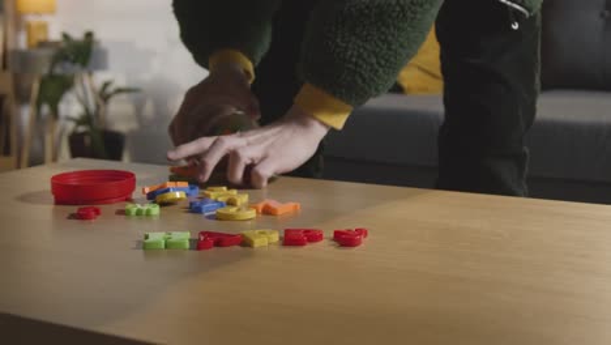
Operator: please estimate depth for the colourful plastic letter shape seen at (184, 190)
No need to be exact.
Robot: 5 feet
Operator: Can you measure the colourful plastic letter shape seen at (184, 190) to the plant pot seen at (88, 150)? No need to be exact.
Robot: 8 feet
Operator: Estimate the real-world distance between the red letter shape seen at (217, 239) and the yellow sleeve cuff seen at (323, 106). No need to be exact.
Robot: 1 foot
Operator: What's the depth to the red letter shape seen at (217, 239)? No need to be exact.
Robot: 4 feet
